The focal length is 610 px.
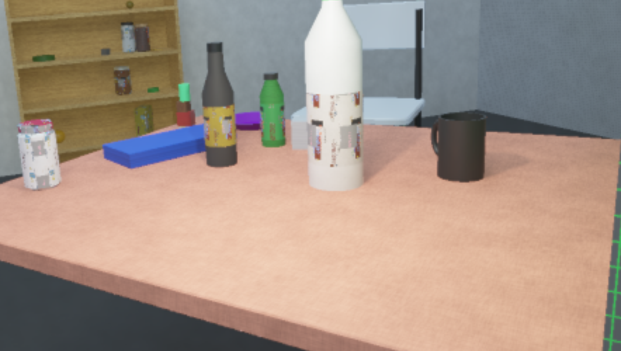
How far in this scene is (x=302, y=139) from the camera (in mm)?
1252

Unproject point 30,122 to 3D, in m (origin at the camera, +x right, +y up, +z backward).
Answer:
(-0.490, 0.092, -1.013)

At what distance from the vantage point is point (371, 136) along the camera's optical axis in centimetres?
134.5

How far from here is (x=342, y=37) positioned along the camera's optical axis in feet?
3.07

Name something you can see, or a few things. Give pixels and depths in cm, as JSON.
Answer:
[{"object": "jar", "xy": [38, 155], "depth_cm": 100.1}, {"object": "mug", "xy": [460, 146], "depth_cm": 101.7}, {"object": "box", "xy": [156, 148], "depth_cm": 117.5}, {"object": "bottle", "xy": [335, 98], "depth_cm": 95.7}]

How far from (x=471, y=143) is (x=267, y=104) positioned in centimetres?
41.8

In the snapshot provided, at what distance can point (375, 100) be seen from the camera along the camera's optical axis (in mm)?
2617

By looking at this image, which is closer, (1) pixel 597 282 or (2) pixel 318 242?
(1) pixel 597 282

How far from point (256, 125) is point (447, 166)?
517 mm

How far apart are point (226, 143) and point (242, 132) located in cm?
29.1

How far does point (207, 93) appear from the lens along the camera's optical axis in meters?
1.11

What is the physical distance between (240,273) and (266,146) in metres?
0.59

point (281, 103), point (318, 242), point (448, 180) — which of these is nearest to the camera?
point (318, 242)

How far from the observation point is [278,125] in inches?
49.93

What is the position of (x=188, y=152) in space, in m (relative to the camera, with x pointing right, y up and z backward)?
(-0.247, 0.047, -1.231)

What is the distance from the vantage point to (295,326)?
2.027 feet

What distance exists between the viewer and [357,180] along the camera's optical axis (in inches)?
39.75

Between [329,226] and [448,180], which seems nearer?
[329,226]
